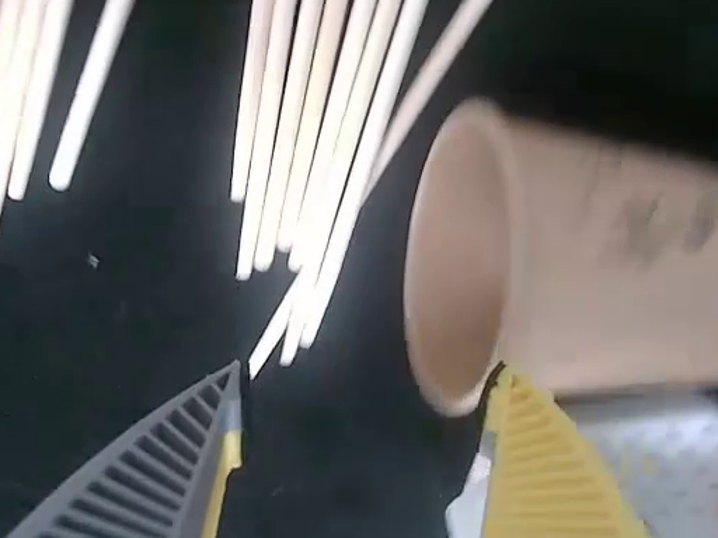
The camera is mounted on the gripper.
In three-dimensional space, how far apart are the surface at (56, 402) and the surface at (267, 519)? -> Around 86 millimeters.
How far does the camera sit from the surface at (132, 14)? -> Around 180 millimeters.
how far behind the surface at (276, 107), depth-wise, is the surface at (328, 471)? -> Around 37 millimeters.
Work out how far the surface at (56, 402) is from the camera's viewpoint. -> Around 218 millimeters.
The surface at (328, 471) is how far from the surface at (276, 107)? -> Around 125 millimeters.
